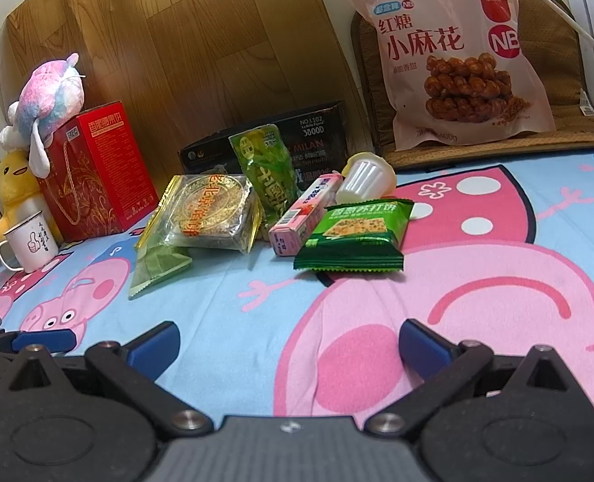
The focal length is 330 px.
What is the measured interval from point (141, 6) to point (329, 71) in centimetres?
29.7

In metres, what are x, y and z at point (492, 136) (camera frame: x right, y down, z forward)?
(0.212, -0.114, 0.308)

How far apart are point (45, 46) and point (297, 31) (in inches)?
17.76

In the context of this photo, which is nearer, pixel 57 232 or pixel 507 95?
pixel 507 95

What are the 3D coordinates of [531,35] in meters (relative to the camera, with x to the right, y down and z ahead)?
(0.327, -0.287, 0.313)

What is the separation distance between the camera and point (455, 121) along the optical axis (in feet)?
1.044

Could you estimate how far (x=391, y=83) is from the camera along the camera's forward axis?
35.2 cm

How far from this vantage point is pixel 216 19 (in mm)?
371

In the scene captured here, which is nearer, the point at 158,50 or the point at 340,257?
the point at 340,257

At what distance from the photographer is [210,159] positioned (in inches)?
14.34

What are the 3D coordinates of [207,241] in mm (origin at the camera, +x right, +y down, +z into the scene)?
(-68, 0, 252)

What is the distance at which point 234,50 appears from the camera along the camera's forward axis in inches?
15.68

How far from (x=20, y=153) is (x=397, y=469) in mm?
641

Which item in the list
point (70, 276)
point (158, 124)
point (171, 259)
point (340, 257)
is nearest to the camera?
point (340, 257)

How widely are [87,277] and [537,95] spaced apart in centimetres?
55.6

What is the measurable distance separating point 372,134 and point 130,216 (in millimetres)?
369

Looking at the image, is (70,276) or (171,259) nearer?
(171,259)

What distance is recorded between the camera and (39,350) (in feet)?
0.226

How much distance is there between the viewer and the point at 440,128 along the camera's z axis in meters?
0.334

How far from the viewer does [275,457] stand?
4.7 cm

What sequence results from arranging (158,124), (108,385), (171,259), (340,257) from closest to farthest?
1. (108,385)
2. (340,257)
3. (171,259)
4. (158,124)

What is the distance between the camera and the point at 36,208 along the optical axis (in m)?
0.450

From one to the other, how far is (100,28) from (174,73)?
163 mm
